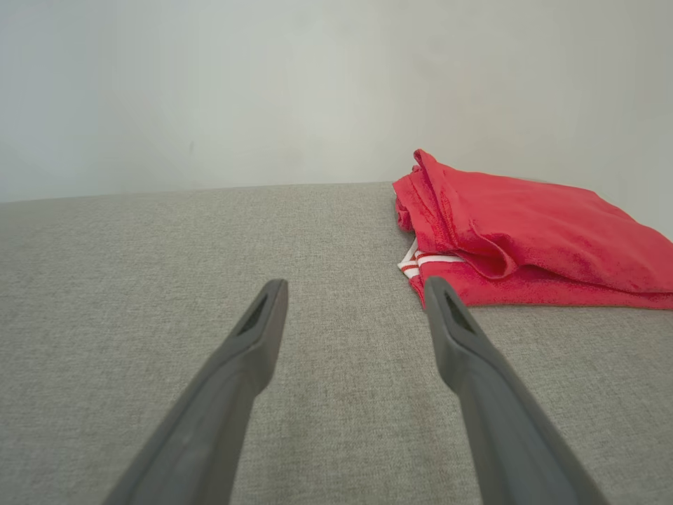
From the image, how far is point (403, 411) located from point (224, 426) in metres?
0.106

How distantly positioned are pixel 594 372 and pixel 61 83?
0.636 m

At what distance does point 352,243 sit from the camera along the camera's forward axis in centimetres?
26.2

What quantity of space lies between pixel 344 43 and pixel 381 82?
66 mm

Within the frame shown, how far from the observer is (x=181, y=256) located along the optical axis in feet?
0.820

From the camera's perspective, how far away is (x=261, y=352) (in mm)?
84

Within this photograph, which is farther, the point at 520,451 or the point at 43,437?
the point at 43,437

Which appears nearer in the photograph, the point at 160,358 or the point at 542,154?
the point at 160,358

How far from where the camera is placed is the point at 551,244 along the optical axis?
0.656ft

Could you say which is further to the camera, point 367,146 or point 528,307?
point 367,146

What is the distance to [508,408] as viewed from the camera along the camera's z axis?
0.206 feet

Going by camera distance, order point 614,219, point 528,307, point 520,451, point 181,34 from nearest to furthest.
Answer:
point 520,451, point 528,307, point 614,219, point 181,34

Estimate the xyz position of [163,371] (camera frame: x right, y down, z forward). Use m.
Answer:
(-0.084, 0.058, 0.169)

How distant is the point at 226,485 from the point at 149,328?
5.98 inches

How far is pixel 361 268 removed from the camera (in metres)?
0.235

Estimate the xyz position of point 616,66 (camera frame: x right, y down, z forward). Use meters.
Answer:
(0.406, -0.272, 0.469)

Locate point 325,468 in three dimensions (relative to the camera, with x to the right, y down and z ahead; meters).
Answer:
(-0.005, 0.086, 0.131)

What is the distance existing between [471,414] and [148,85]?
0.545 m

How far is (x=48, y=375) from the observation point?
0.169m

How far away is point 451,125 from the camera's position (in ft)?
1.671

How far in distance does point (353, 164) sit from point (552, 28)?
0.324 m

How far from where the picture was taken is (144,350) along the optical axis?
0.180 m

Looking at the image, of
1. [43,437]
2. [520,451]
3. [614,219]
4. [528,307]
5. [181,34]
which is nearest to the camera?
[520,451]
